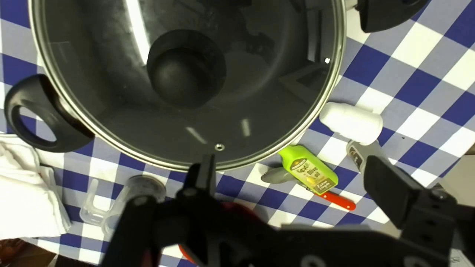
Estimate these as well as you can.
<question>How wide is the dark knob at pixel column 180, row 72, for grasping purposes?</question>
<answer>4.1 cm</answer>
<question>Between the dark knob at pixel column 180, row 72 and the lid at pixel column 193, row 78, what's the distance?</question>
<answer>1.0 cm</answer>
